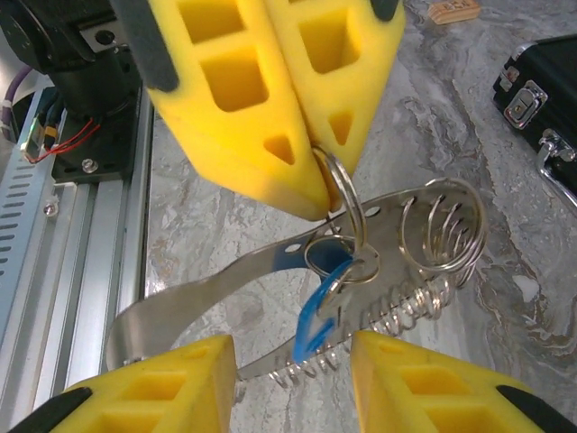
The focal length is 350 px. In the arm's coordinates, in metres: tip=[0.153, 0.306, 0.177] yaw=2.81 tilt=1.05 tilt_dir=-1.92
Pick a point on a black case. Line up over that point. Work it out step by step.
Black case: at (535, 85)
Spot straight below the gripper: (286, 413)
Offset right in the picture ≈ 0.226 m
Offset up in the picture ≈ 0.249 m
Picture right, in the arm's axes = (cos(yaw), sin(yaw)) = (cos(2.81), sin(2.81)) = (-0.946, 0.326)
Picture up, in the arm's axes = (-sin(yaw), cos(yaw)) = (-0.326, -0.946)
Move = offset right · picture right + offset up · picture up = 0.226 · (-0.946, 0.326) + 0.249 · (-0.326, -0.946) = (-0.295, -0.162) m
Goal = tip + move = (0.153, 0.306) + (-0.295, -0.162) = (-0.142, 0.144) m
Length of the move = √((-0.295)² + (-0.162)²) = 0.337 m
Lined up before moving (within 0.02 m)? 0.337 ≥ 0.02, so no
